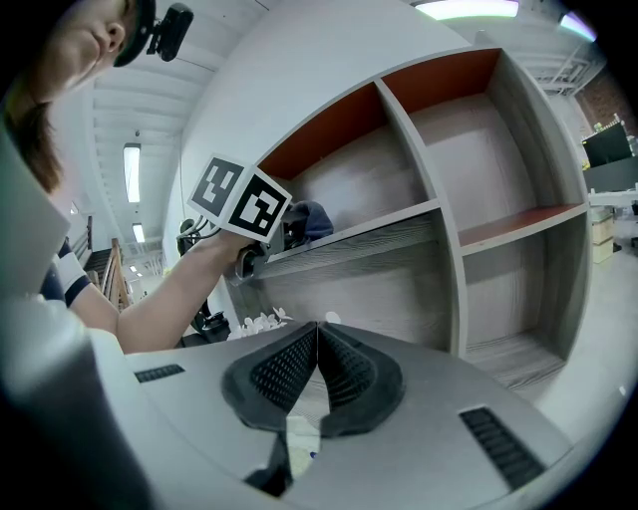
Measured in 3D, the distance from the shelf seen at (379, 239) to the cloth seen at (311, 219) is 5.8 inches.
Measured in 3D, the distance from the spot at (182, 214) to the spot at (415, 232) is 70.9 inches.
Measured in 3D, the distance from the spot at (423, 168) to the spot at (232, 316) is 26.0 inches.
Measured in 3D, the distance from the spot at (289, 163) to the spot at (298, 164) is 1.1 inches.
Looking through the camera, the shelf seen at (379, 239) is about 11.9 inches away.
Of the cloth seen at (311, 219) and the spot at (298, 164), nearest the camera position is the cloth seen at (311, 219).
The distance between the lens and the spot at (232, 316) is 19.1 inches.
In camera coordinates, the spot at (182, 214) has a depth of 45.6 inches.
